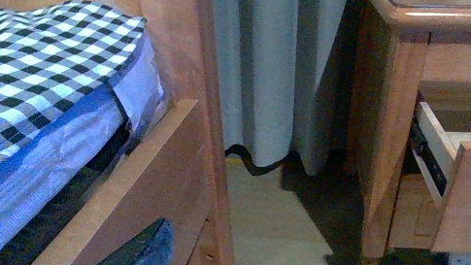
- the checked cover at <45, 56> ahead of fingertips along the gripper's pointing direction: 209 mm
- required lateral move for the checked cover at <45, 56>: left
